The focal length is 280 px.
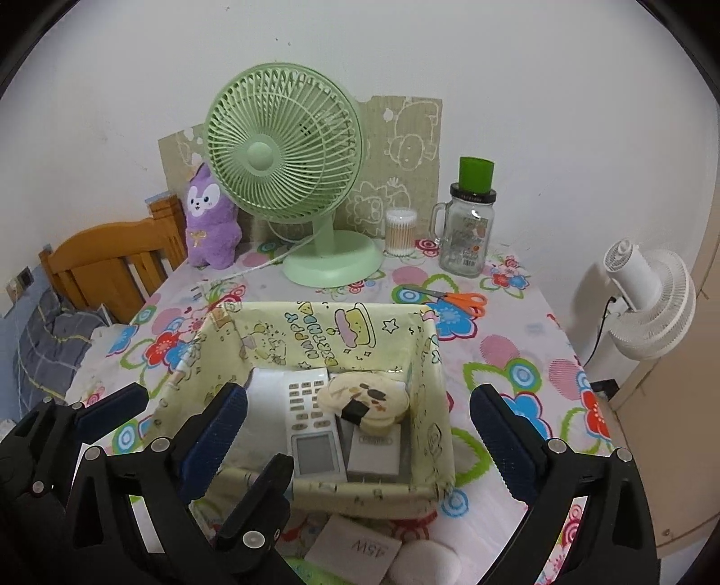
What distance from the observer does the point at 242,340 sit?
26.4 cm

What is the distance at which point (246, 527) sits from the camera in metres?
0.06

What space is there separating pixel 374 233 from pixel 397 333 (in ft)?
1.19

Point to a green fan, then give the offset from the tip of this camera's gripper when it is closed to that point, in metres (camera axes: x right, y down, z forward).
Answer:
(279, 158), offset (-0.088, -0.202, 0.136)

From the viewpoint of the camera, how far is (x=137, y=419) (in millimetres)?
238

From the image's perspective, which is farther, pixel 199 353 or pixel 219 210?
pixel 219 210

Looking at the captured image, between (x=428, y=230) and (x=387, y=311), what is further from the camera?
(x=428, y=230)

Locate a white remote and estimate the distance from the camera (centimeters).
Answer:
(308,419), 22.3 centimeters

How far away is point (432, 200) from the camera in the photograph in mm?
502

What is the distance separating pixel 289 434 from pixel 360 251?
1.065 feet

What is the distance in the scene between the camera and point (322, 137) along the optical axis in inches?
9.78

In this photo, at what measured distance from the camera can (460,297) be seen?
0.39 metres

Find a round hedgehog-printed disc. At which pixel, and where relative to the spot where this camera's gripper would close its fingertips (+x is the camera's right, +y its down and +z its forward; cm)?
(365, 398), offset (0.5, 4.1, 9.9)

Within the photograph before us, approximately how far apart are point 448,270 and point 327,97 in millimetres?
319

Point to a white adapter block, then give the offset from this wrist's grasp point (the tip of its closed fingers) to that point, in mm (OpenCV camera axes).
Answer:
(356, 547), offset (-2, 131, 11)

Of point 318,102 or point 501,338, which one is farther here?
point 501,338

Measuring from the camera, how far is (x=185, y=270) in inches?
19.88

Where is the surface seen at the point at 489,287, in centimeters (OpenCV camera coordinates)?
(21.0, -3.3, 40.7)

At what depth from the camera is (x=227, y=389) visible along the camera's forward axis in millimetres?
100

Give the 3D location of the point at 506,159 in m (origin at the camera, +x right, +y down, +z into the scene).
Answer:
(0.289, -0.291, 0.426)

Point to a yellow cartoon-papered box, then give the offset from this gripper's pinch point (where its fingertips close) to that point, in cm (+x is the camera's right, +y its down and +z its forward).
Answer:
(315,329), offset (-3.9, -1.8, 11.6)

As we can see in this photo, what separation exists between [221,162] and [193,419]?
0.34 meters

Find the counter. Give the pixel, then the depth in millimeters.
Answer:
[518, 351], 303 millimeters
